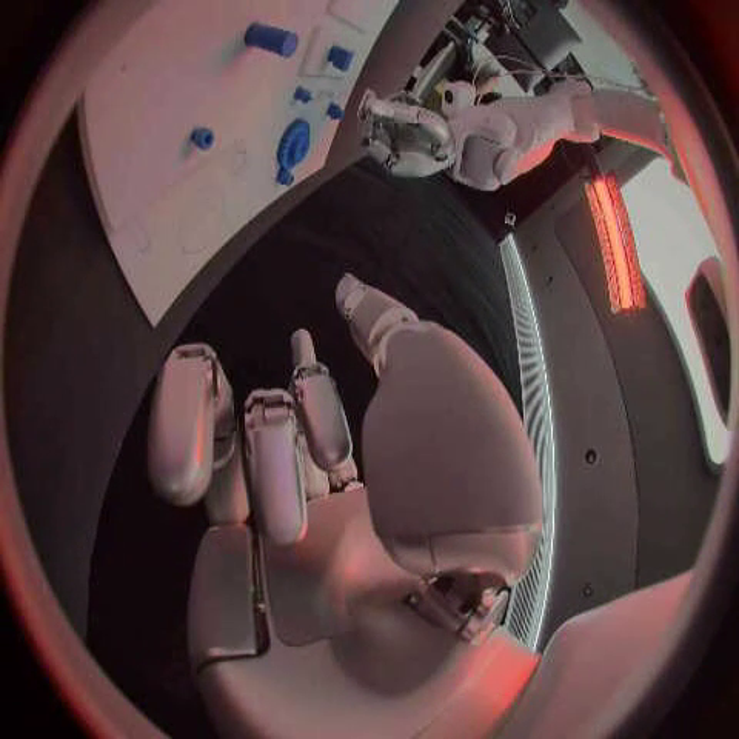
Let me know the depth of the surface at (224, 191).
about 0.161 m
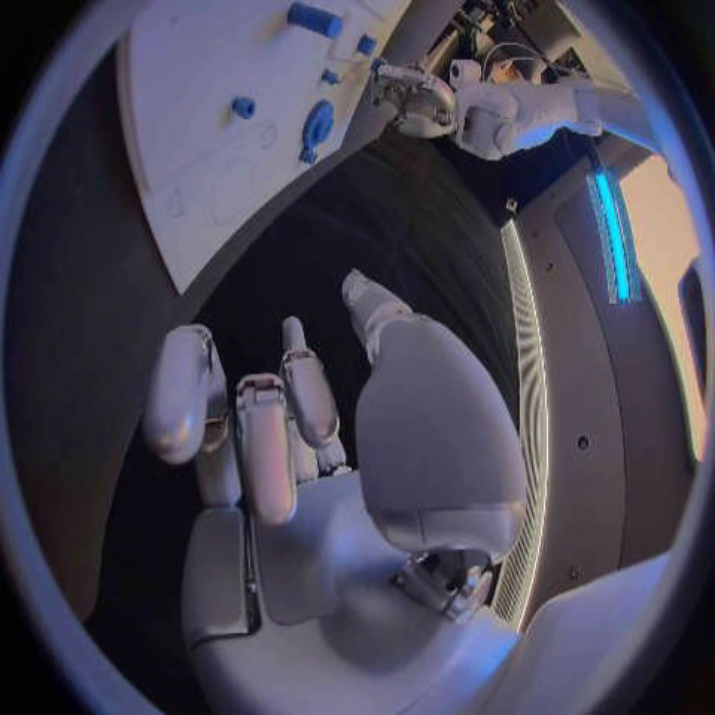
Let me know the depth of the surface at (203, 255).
about 0.173 m
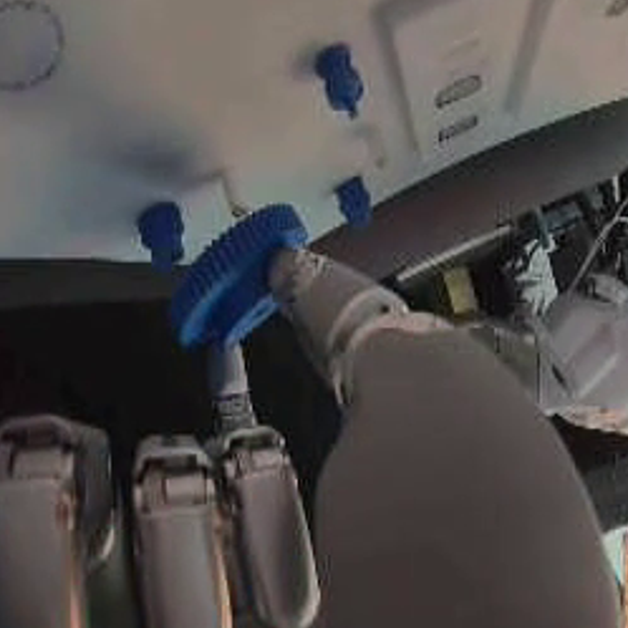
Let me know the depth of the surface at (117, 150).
about 0.115 m
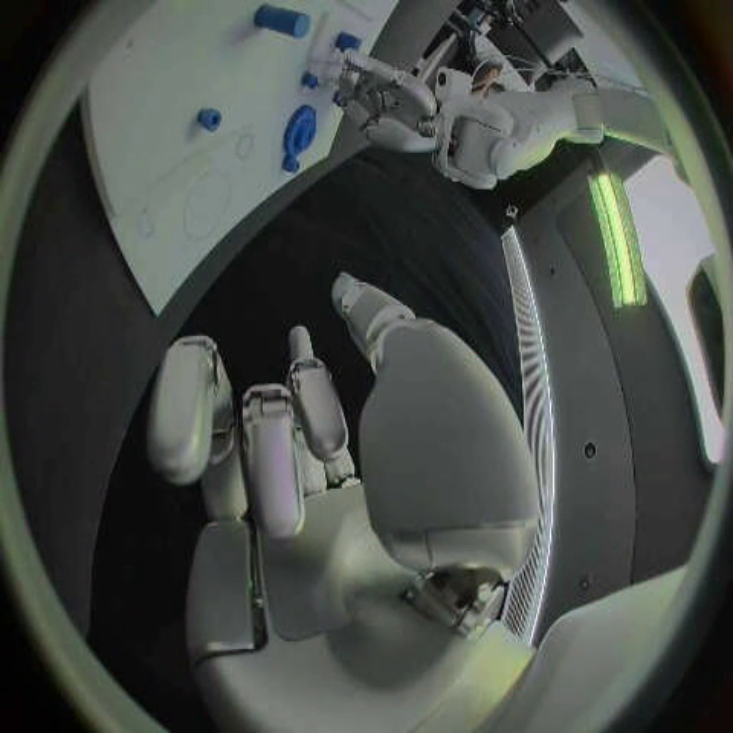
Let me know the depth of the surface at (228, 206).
about 0.182 m
